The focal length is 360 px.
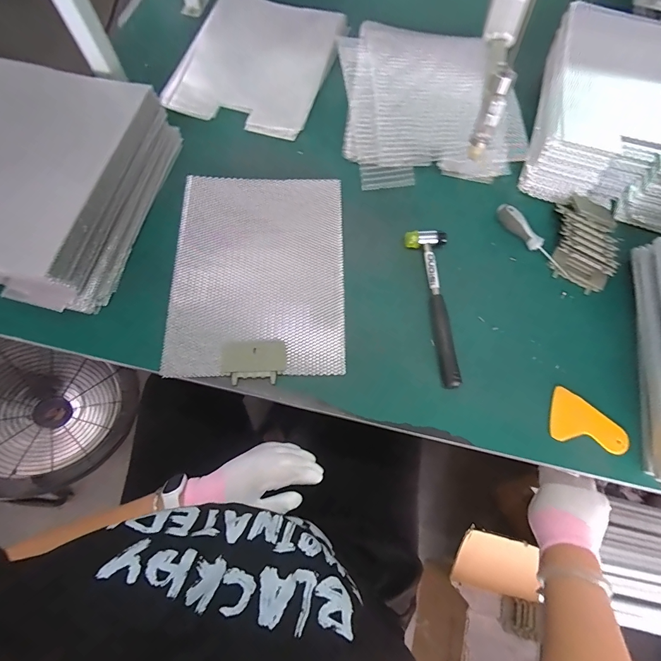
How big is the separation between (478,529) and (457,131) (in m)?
0.744

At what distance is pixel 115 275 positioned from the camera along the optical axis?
1.718 ft

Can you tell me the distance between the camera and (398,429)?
47.6 centimetres

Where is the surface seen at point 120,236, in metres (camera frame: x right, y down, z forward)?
(-0.309, -0.139, 0.521)

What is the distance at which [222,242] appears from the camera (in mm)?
540

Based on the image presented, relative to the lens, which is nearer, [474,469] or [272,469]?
[272,469]

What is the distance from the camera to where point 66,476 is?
965 mm

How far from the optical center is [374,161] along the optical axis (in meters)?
0.581

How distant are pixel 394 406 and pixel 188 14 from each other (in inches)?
32.97

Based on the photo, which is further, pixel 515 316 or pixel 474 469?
pixel 474 469

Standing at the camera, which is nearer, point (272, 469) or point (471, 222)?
point (272, 469)

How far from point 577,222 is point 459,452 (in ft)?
2.586

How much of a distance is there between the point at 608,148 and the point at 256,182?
523 millimetres

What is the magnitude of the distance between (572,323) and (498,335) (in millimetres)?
119

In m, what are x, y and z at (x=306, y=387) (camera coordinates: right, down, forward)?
(-0.032, 0.078, 0.484)

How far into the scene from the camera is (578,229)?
0.543m

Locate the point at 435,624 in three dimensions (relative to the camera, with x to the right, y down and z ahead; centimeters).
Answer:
(22.0, 61.5, 74.2)

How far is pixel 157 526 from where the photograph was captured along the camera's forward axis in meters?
0.309

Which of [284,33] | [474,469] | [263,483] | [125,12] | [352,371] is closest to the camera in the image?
[263,483]

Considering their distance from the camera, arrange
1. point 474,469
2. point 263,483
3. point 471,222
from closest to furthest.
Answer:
point 263,483
point 471,222
point 474,469

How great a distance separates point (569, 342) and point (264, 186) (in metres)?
0.523

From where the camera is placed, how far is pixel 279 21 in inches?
28.35

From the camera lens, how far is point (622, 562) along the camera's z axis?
1.815ft
